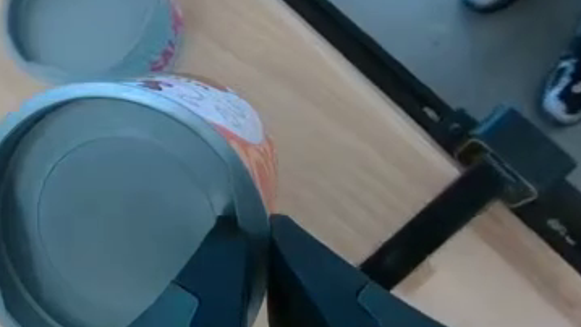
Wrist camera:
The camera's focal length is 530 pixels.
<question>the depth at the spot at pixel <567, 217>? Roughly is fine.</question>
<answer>About 31 centimeters.</answer>
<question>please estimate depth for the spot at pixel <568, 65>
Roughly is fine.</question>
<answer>About 113 centimeters.</answer>
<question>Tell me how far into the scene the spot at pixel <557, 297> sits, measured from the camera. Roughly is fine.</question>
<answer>About 32 centimeters.</answer>
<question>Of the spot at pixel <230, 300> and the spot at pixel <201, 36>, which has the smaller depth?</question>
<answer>The spot at pixel <230, 300>.</answer>
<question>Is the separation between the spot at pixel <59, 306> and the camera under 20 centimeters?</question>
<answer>Yes.</answer>
